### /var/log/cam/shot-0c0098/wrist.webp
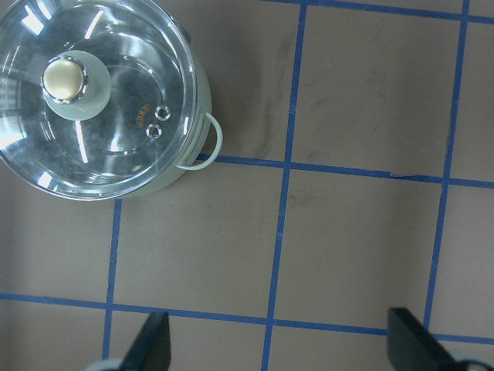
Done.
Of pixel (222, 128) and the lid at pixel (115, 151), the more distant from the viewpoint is pixel (222, 128).
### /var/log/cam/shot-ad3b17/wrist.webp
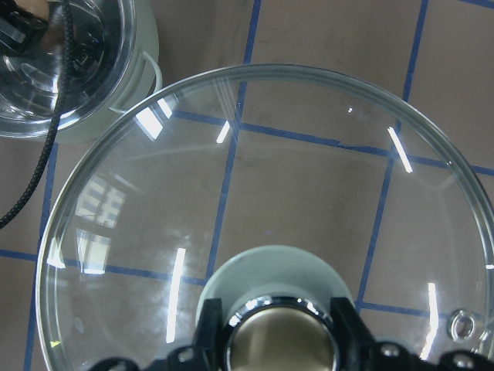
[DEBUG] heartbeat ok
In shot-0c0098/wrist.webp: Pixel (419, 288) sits 0.537 m from the camera.
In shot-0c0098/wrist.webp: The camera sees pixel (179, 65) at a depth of 0.405 m.
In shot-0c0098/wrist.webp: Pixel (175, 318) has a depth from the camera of 0.541 m.
